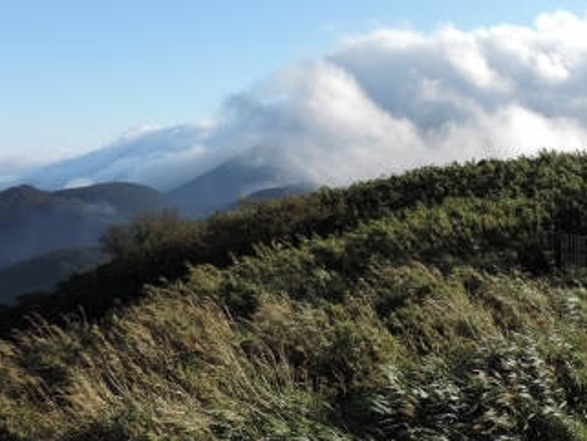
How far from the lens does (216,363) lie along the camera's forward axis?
311 inches

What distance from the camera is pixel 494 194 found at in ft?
70.5

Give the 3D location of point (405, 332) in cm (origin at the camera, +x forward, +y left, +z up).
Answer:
(847, -125, -124)

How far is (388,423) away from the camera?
615 centimetres

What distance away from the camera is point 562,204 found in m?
19.3

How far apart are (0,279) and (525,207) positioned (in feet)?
224

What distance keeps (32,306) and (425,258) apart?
11964mm

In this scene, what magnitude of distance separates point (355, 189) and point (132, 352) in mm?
17067

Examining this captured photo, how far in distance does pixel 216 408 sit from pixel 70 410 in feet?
5.60

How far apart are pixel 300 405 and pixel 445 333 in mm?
2654

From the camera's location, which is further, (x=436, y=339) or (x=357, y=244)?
(x=357, y=244)

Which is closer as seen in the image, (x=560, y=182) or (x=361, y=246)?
(x=361, y=246)

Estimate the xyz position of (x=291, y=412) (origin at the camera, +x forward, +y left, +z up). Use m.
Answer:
(6.14, 0.00, -1.50)

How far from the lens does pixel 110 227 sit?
31.3 metres

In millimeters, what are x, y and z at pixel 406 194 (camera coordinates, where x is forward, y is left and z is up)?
(23956, -3644, 813)

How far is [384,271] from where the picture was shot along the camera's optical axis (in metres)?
12.0

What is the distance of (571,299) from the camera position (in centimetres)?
1074

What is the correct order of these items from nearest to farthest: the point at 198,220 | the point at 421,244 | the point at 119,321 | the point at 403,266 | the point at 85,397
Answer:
the point at 85,397
the point at 119,321
the point at 403,266
the point at 421,244
the point at 198,220

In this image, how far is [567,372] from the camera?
7801 mm

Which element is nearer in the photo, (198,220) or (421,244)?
(421,244)

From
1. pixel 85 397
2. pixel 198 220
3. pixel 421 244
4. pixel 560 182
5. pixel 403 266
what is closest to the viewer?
pixel 85 397

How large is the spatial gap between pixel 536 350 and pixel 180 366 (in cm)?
364

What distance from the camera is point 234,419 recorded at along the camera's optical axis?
5.95 m
